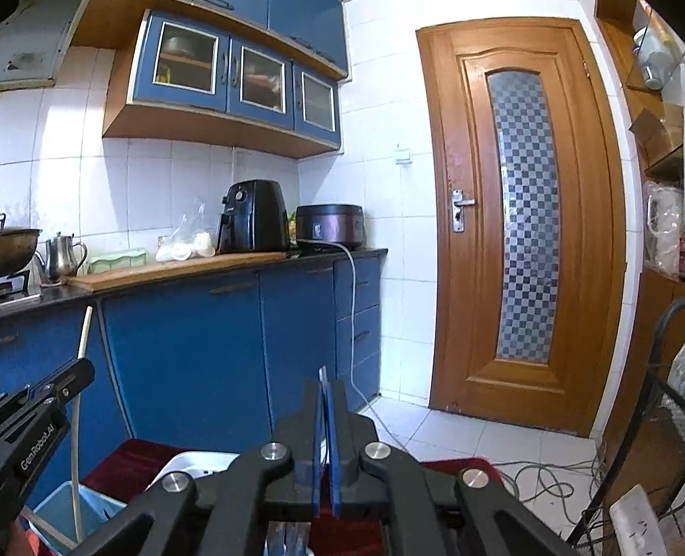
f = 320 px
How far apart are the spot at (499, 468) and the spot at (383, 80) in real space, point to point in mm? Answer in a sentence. The segment joining the spot at (499, 468) and the spot at (383, 80) has a length of 1829 mm.
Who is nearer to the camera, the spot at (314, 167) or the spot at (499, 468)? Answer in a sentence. Between the spot at (314, 167) and the spot at (499, 468), the one closer to the camera is the spot at (499, 468).
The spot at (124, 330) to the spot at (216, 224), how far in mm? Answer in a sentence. The Euclidean distance from the spot at (124, 330) to the spot at (216, 224) measures 591 mm.
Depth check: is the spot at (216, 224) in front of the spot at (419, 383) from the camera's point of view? Yes.
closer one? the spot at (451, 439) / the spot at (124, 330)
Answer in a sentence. In the comparison between the spot at (451, 439) and the spot at (124, 330), the closer to the camera is the spot at (124, 330).
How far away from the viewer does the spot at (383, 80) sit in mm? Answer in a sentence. Along the camera's viewing axis, the spot at (383, 80) is 1396 mm out.
